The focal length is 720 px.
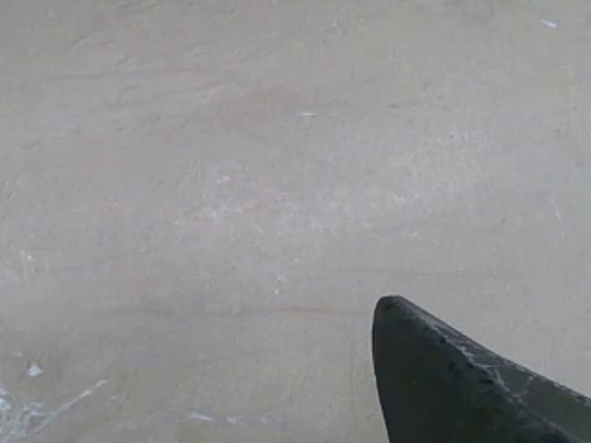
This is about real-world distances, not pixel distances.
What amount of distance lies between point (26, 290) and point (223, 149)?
0.254 feet

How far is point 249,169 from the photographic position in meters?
0.236

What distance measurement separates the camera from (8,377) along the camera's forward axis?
0.197 metres

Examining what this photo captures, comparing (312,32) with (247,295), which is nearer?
(247,295)

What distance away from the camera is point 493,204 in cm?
24.8

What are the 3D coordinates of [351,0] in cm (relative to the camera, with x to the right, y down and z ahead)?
(2.0, -8.2, 27.1)

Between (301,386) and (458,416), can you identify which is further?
(301,386)

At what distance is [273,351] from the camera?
21.5cm

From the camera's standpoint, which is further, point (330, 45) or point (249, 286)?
point (330, 45)

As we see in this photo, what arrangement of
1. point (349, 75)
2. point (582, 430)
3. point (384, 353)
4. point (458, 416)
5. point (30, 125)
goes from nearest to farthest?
point (582, 430)
point (458, 416)
point (384, 353)
point (30, 125)
point (349, 75)

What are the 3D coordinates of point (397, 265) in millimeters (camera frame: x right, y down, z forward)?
(31, 14, 233)

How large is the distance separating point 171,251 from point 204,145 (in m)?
0.039

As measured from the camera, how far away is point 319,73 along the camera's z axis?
10.07 inches

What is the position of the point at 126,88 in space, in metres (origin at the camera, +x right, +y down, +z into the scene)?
(-0.057, -0.045, 0.240)

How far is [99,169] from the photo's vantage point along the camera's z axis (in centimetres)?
22.6

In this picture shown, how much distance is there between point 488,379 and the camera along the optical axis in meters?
0.104

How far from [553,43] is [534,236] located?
80mm

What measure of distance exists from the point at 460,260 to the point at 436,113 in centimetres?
5.4

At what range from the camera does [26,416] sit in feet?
0.638

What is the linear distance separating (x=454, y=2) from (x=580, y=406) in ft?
0.697

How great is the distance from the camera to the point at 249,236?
22.8cm

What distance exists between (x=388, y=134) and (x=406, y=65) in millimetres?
30

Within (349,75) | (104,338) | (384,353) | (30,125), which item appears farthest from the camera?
(349,75)
